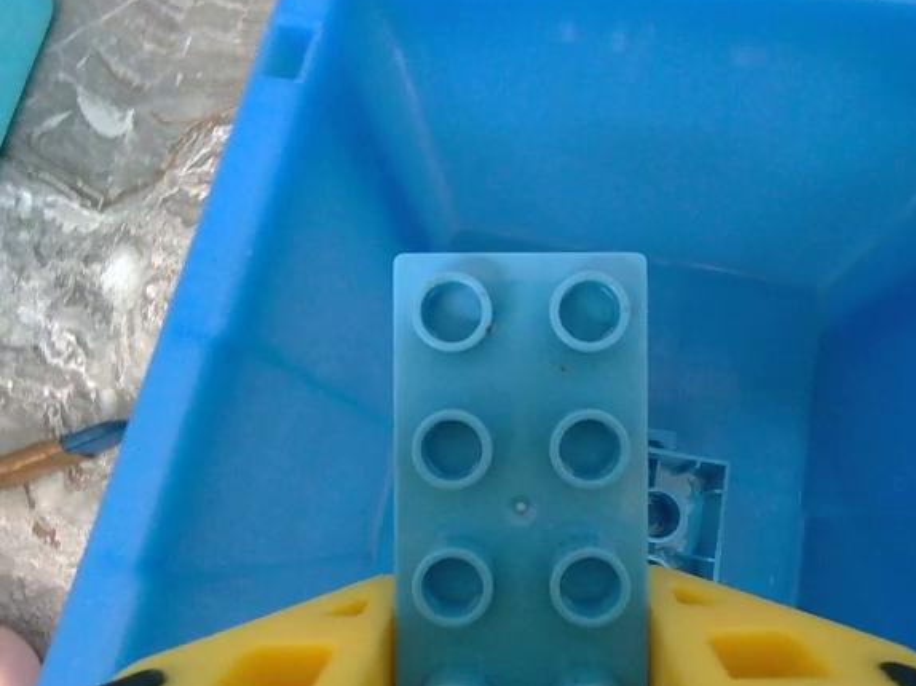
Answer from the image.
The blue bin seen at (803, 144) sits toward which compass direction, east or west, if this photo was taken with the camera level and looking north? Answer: east
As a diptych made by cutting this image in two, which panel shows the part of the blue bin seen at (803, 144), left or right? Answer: right
